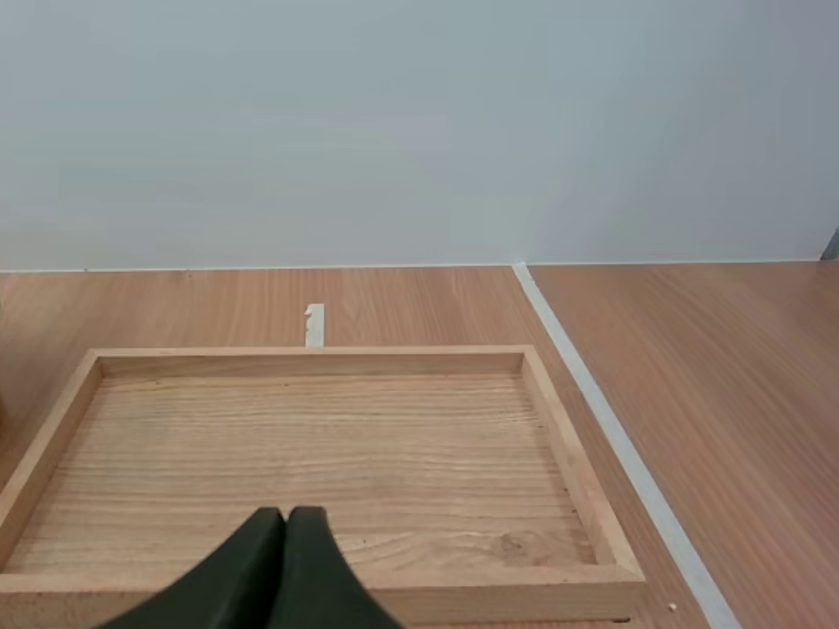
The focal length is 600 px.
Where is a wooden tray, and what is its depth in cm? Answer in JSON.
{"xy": [440, 457], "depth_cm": 29.4}
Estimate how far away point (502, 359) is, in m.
0.342
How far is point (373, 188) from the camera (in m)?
0.441
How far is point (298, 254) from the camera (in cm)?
47.2
